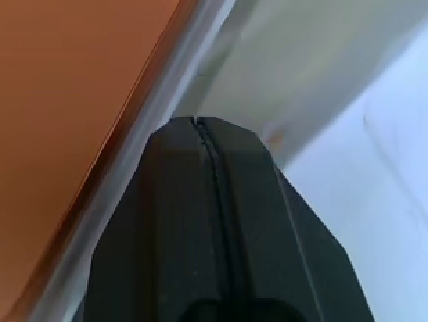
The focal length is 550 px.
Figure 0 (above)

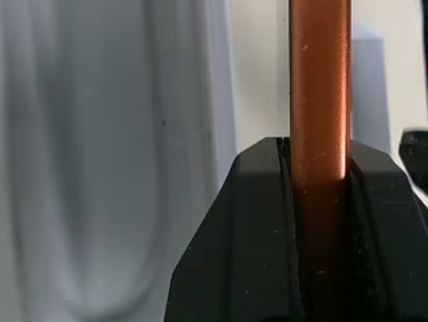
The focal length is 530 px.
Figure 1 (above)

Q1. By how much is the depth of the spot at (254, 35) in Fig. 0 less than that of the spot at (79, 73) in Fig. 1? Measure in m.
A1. 0.033 m

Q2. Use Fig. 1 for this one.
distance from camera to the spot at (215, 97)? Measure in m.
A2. approx. 0.231 m

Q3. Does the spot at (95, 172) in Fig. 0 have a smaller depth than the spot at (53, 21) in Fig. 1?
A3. yes

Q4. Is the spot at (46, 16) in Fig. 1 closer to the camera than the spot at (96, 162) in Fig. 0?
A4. no

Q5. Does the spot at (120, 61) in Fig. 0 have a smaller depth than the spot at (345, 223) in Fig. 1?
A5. no

